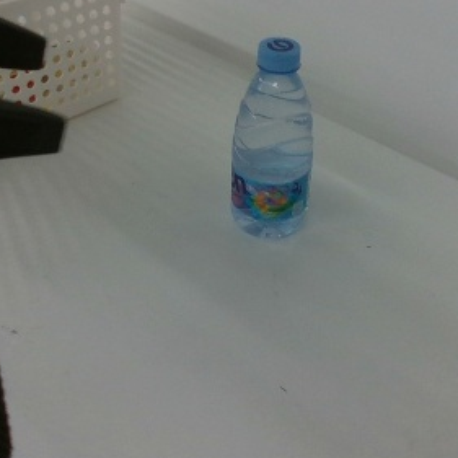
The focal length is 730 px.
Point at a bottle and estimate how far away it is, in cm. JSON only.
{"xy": [273, 121], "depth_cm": 56.2}
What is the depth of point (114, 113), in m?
0.760
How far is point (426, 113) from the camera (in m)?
0.751
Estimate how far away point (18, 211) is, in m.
0.631
